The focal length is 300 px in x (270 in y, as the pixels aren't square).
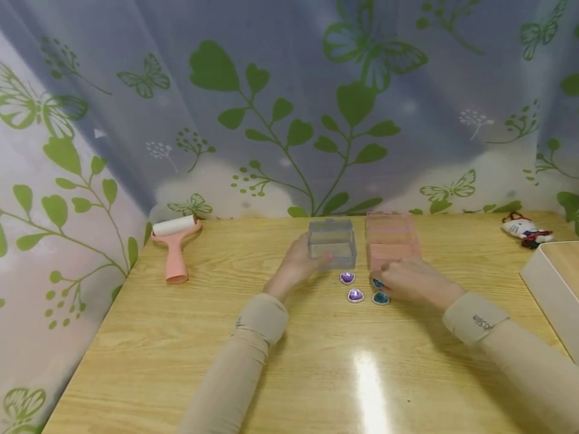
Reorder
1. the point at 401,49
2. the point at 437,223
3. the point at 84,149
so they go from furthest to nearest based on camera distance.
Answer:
1. the point at 437,223
2. the point at 84,149
3. the point at 401,49

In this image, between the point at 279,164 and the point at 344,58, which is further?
the point at 279,164

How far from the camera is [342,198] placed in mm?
707

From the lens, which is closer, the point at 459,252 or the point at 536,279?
the point at 536,279

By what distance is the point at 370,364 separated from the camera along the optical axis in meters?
0.50

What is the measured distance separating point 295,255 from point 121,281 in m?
0.42

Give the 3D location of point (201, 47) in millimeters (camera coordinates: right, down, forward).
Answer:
(-130, -281, 457)

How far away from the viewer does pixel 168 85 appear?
0.52 metres

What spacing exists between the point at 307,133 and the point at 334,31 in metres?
0.18

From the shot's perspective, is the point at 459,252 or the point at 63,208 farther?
the point at 459,252

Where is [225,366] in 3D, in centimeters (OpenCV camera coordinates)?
(-8.7, 22.7, 41.8)

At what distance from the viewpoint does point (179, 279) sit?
0.68m

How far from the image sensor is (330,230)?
72.3cm

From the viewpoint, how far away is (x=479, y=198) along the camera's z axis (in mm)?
666

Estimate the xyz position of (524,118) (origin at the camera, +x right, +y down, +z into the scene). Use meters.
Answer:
(0.373, -0.175, 0.471)

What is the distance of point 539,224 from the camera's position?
0.65m

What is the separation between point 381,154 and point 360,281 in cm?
28.7

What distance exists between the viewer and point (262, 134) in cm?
56.8

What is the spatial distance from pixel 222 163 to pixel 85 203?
276mm

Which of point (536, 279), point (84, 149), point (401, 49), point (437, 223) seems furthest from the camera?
point (437, 223)

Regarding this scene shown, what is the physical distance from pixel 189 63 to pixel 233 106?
0.311ft

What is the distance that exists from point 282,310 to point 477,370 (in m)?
0.33

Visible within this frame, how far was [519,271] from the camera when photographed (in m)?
0.58
